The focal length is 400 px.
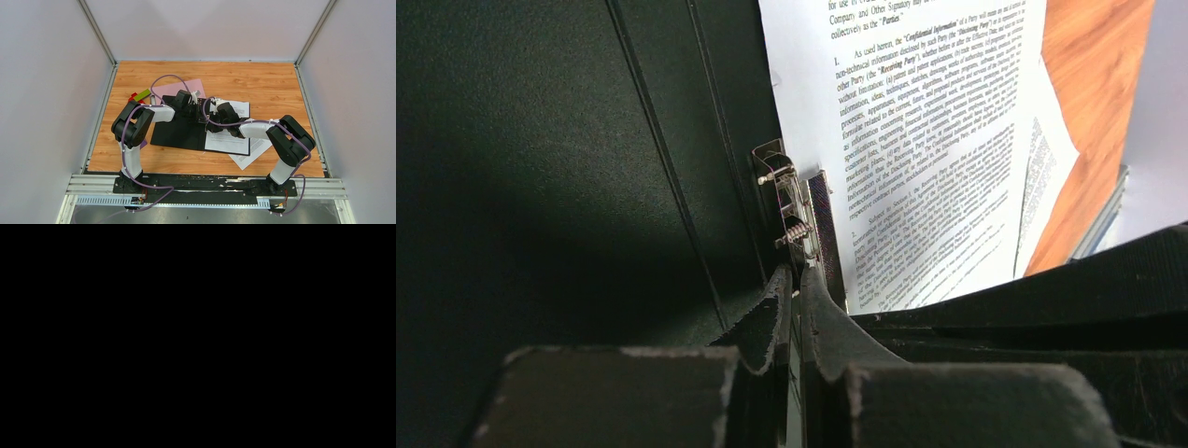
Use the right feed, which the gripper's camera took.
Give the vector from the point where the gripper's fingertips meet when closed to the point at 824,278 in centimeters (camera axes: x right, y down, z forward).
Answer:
(1.2, 0.3, 1.7)

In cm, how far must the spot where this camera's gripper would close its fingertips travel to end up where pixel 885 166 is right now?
6.6

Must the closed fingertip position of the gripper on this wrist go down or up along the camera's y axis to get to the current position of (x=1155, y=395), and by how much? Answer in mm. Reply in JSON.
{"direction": "down", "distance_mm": 22}

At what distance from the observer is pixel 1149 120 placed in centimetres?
53.6

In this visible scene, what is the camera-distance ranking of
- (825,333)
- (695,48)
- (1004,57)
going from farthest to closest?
1. (1004,57)
2. (695,48)
3. (825,333)

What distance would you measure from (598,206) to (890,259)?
0.141 meters

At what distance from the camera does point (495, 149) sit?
85 mm

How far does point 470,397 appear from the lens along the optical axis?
0.094 m

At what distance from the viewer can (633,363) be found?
34 millimetres

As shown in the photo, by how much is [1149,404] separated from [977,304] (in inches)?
1.93

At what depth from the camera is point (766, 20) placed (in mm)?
119

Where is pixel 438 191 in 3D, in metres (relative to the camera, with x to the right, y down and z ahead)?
(-0.073, -0.007, 0.080)

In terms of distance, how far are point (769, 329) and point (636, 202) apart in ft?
0.170

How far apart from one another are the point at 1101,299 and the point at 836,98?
103 mm

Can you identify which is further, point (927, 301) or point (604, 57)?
point (927, 301)

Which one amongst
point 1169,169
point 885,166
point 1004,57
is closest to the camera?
point 885,166

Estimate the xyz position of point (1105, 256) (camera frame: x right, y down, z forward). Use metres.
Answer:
(0.087, 0.008, 0.114)

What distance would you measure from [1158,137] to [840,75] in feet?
2.036

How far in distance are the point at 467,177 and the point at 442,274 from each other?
0.021 meters

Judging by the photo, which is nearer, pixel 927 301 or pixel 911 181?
pixel 911 181

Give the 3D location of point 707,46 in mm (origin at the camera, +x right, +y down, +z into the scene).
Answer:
(-25, -50, 109)

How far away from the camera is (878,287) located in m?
0.202

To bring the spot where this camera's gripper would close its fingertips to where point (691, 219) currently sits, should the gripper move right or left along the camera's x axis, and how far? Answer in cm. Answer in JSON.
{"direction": "left", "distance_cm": 3.1}

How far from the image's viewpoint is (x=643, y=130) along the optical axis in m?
0.105

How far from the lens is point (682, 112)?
11.0cm

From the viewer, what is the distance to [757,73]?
0.122 m

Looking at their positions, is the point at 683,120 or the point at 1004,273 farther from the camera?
the point at 1004,273
